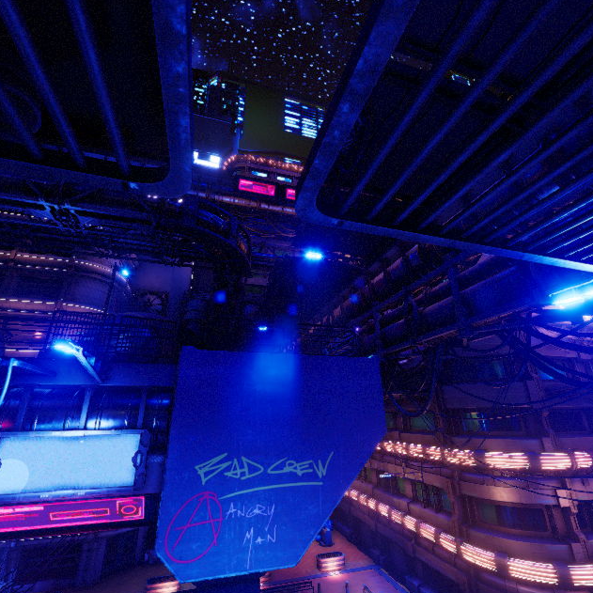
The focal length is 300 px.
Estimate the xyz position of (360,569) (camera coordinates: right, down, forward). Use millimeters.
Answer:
(5054, 21595, 23721)

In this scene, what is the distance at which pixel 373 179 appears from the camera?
10.6m

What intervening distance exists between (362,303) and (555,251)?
48.0 ft

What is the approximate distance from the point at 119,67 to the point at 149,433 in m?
67.2

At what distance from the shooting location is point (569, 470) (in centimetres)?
1555

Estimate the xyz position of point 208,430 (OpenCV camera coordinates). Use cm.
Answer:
(-272, 413, 922)

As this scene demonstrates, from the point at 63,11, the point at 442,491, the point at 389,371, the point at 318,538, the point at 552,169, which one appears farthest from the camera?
the point at 63,11

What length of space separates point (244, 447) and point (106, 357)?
772 cm

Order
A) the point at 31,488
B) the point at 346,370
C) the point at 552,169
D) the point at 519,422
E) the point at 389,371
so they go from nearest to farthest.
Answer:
the point at 552,169, the point at 31,488, the point at 346,370, the point at 389,371, the point at 519,422

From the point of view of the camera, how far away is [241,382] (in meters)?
9.99

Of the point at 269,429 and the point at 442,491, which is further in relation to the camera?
the point at 442,491

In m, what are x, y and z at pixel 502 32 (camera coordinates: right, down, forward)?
(4.45, -5.71, 6.52)

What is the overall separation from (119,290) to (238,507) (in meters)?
33.5

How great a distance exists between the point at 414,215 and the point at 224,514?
12.2 m

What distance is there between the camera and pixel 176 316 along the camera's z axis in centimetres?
4232

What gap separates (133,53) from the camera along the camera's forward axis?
167ft

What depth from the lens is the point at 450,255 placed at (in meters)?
10.4

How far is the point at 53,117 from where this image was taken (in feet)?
3.61

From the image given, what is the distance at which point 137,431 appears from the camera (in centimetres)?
846

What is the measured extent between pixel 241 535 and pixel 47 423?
6.34 metres

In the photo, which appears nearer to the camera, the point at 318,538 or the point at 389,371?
the point at 389,371

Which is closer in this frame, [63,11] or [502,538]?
[502,538]

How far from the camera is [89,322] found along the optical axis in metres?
9.55
